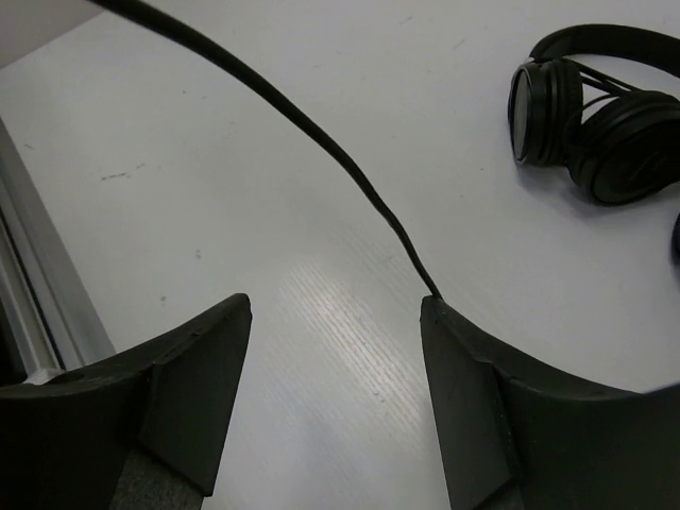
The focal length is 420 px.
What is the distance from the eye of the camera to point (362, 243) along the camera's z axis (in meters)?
0.295

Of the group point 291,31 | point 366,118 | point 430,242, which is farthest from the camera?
point 291,31

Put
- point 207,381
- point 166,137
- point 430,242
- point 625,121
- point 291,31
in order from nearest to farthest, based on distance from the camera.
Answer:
point 207,381, point 625,121, point 430,242, point 166,137, point 291,31

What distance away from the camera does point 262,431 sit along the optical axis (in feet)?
0.805

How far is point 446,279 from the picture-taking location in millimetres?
273

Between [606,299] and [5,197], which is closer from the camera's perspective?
[606,299]

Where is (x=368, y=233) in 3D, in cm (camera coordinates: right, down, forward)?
(1.3, -1.3, 29.8)

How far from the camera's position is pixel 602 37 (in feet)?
1.097

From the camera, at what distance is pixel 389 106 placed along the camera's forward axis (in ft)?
1.163

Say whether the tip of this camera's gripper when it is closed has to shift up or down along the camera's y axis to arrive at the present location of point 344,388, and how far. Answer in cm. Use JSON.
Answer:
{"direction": "down", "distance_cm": 6.3}

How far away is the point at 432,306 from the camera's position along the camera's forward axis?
0.434 feet

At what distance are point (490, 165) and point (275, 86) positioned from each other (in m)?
0.211

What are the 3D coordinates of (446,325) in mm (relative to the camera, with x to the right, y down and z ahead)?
(26, 20, 111)

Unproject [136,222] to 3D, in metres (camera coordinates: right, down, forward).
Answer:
(-0.173, -0.024, 0.336)

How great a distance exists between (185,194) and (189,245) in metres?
0.051

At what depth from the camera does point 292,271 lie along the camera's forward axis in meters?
0.293

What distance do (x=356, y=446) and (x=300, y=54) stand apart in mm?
352

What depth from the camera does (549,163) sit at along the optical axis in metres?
0.278

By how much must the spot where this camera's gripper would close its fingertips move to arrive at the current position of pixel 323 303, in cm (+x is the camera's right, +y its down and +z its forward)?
(-1.1, 1.5, 12.9)

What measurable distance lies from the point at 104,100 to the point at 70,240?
16.6 cm

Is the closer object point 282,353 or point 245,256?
point 282,353

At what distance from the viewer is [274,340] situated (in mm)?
271

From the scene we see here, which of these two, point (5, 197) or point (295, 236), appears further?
point (5, 197)

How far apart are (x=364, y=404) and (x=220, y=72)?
0.342m

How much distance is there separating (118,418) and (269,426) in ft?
0.642

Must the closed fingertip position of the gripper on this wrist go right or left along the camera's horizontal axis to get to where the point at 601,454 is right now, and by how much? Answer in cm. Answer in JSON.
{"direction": "right", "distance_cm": 3.5}

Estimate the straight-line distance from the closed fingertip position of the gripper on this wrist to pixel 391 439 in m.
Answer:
0.124
